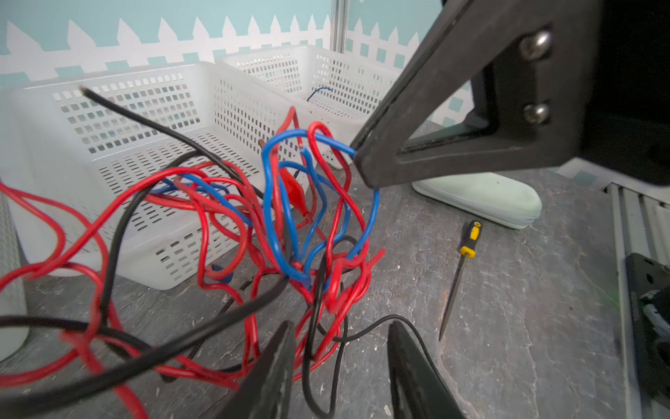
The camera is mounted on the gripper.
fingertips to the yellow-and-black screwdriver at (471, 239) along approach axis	7.6 inches
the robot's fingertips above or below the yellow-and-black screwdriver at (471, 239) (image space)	below
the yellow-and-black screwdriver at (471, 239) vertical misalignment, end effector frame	3.6 inches down
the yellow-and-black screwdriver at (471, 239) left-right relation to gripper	right
